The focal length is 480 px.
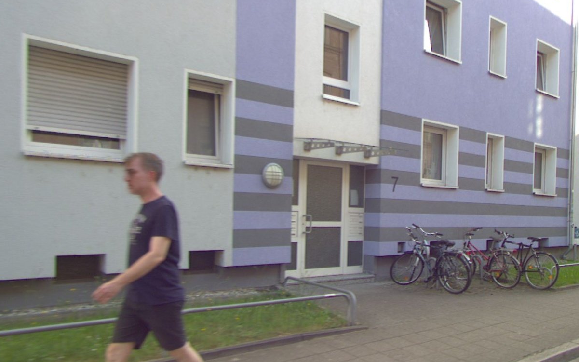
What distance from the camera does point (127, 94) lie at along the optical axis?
7.06 m

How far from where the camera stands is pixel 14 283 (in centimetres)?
609

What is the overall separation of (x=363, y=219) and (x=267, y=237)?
2.56 meters

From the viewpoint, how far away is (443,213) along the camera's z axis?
33.9ft

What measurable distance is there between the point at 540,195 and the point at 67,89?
37.8ft

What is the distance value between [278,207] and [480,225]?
4.54 m

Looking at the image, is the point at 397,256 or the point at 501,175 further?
the point at 501,175

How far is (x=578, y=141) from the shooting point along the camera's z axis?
45.5 ft

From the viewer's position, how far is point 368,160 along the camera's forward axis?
9216 millimetres

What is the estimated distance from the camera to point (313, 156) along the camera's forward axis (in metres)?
8.85

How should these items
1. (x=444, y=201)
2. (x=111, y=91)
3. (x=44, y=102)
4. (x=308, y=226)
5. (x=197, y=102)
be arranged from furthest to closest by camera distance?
(x=444, y=201), (x=308, y=226), (x=197, y=102), (x=111, y=91), (x=44, y=102)

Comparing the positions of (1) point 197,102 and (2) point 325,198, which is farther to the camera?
(2) point 325,198

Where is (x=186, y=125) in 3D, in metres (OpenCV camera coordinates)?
(-1.54, -0.80, 7.58)

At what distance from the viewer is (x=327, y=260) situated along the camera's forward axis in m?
9.00

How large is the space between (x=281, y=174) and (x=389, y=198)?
8.42 feet

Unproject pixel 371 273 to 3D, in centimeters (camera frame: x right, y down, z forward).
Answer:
(165, 176, 931)

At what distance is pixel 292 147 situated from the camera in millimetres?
8164

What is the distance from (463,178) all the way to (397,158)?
216 cm

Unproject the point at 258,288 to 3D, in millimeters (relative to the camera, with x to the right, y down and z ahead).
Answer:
(-480, 1661, 7714)

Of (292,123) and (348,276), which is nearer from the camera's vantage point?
(292,123)

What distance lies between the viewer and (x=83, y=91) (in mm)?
6736

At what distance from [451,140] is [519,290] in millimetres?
3842

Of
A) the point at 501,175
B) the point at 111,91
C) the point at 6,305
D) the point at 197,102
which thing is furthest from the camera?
the point at 501,175
